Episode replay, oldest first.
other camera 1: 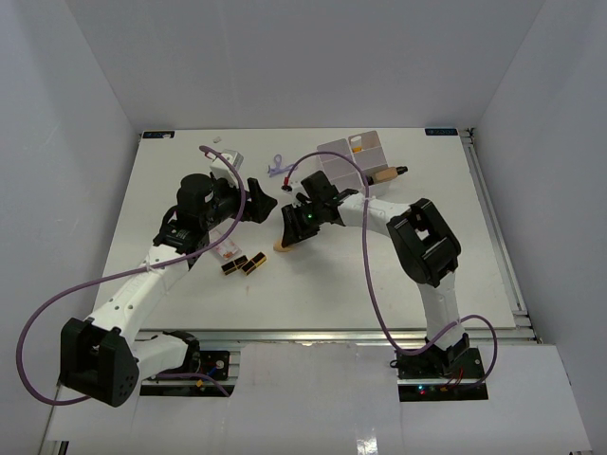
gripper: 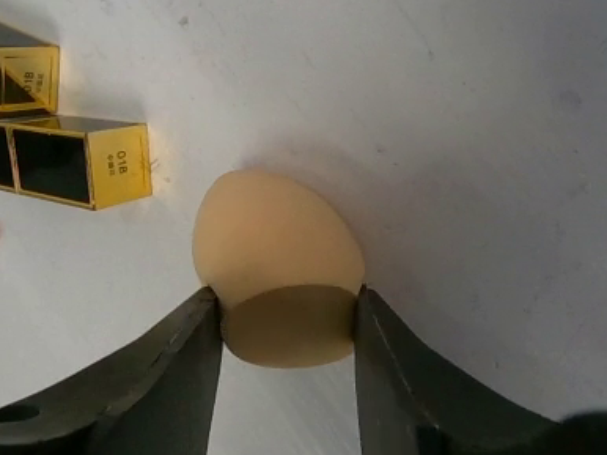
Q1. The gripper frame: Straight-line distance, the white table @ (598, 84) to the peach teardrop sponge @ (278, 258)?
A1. around 73 mm

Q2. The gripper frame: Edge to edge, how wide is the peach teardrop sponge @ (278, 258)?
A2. around 40 mm

